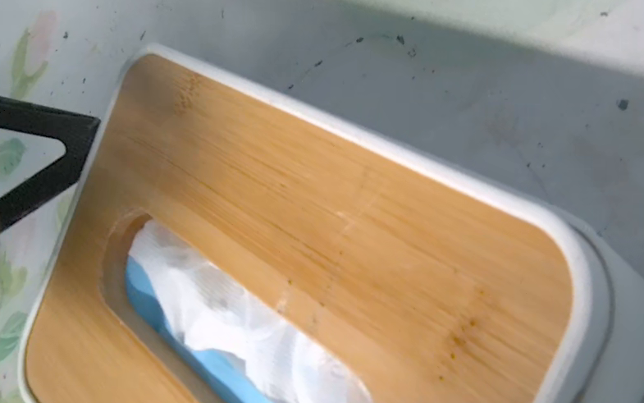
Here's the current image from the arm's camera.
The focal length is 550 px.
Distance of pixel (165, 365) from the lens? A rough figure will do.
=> 16 centimetres.
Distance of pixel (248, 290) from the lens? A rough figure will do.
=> 14 centimetres.
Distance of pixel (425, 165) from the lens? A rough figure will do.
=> 11 centimetres.
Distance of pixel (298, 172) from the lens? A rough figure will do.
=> 14 centimetres.
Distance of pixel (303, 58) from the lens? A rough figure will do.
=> 26 centimetres.
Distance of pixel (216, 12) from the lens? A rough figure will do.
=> 31 centimetres.
